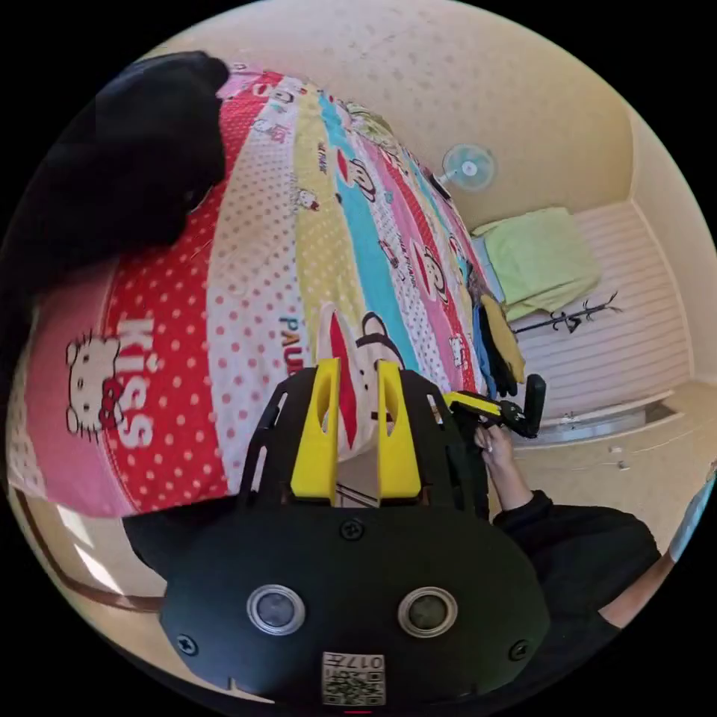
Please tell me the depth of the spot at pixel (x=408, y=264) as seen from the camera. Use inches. Maybe 17.1 in.
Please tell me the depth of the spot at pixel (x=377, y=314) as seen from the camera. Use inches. Maybe 11.9 in.
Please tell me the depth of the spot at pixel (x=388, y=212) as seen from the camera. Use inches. Maybe 17.3 in.
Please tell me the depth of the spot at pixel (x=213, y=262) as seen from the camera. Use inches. Maybe 6.1 in.
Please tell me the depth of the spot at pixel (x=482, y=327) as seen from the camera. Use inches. Maybe 25.2 in.
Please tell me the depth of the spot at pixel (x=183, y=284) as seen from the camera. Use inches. Maybe 5.3 in.
